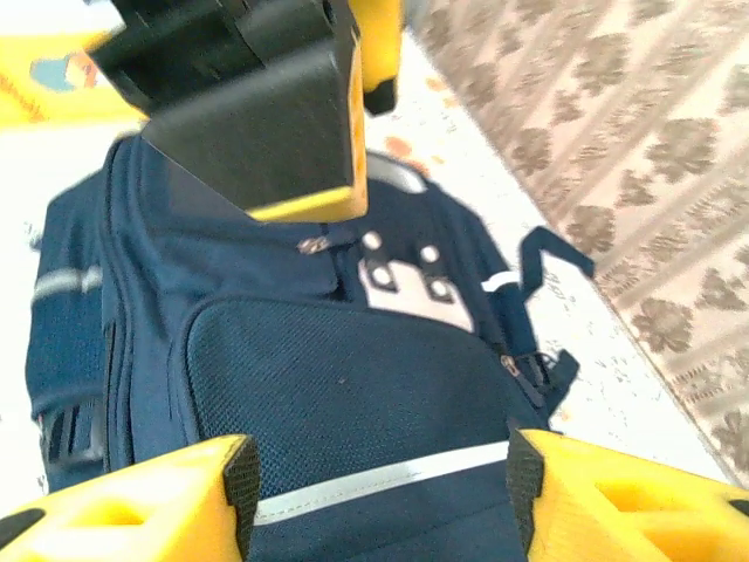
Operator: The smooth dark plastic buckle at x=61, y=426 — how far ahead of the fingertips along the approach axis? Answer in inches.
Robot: 4.0 inches
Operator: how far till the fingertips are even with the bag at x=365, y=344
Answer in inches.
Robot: 5.8 inches
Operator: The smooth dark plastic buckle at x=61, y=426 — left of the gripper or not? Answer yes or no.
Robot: yes
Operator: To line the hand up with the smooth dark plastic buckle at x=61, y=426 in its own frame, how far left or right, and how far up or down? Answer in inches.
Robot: left: 6.1 inches, down: 3.4 inches
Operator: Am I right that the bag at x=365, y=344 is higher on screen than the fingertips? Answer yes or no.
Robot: yes
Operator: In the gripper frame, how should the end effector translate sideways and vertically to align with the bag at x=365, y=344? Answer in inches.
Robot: left: 0.3 inches, down: 2.7 inches
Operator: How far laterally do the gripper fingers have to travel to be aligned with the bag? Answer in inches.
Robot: left: 0.3 inches
